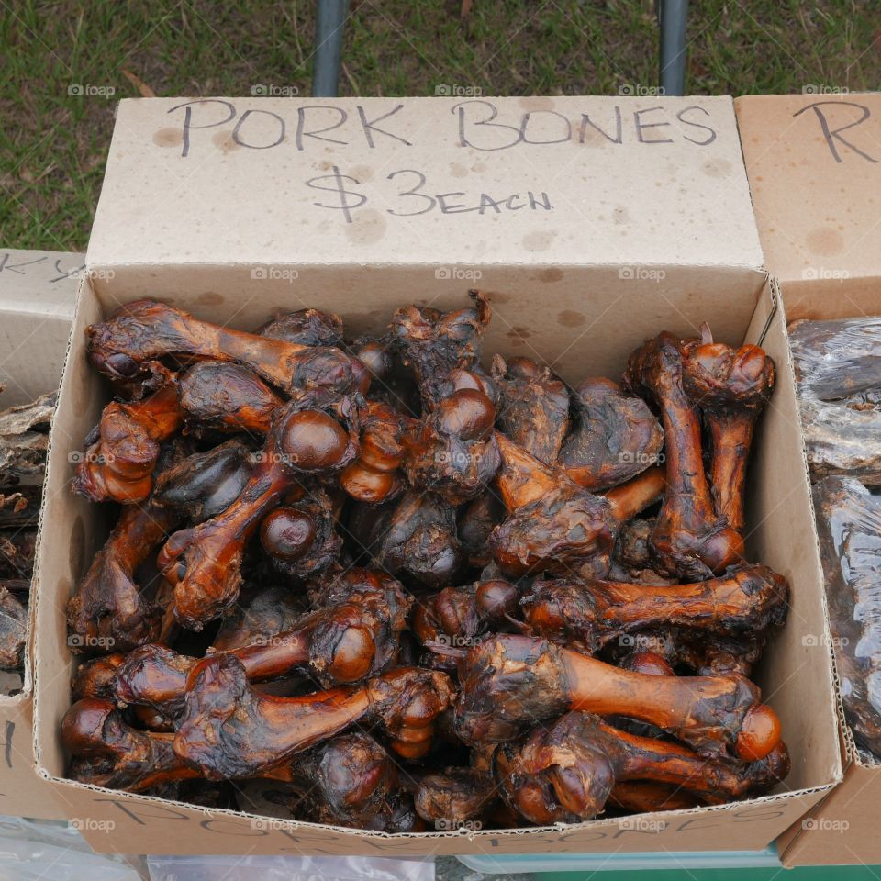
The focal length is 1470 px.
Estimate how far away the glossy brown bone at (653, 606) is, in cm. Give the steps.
Opposite edges: (521, 620), (787, 600)
Actual size ≈ 17.3 cm
Size in pixels = √((787 − 521)² + (620 − 600)²) = 267 px
Depth = focal length × actual size ÷ size in pixels = 1470 × 17.3 ÷ 267 = 95.2 cm
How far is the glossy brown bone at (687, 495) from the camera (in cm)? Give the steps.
Opposite edges: (634, 352), (706, 578)
Actual size ≈ 16.4 cm
Size in pixels = √((706 − 634)² + (578 − 352)²) = 237 px
Depth = focal length × actual size ÷ size in pixels = 1470 × 16.4 ÷ 237 = 101.7 cm
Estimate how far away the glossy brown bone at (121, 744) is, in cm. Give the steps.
Opposite edges: (63, 746), (199, 775)
Actual size ≈ 8.8 cm
Size in pixels = √((199 − 63)² + (775 − 746)²) = 139 px
Depth = focal length × actual size ÷ size in pixels = 1470 × 8.8 ÷ 139 = 93.1 cm
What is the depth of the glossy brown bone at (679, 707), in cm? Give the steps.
Opposite edges: (457, 697), (777, 715)
Actual size ≈ 19.2 cm
Size in pixels = √((777 − 457)² + (715 − 697)²) = 321 px
Depth = focal length × actual size ÷ size in pixels = 1470 × 19.2 ÷ 321 = 87.9 cm
